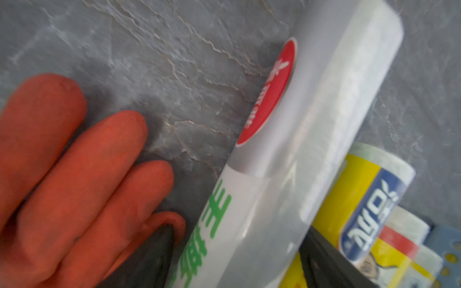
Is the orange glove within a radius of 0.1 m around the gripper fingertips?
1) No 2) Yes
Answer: 2
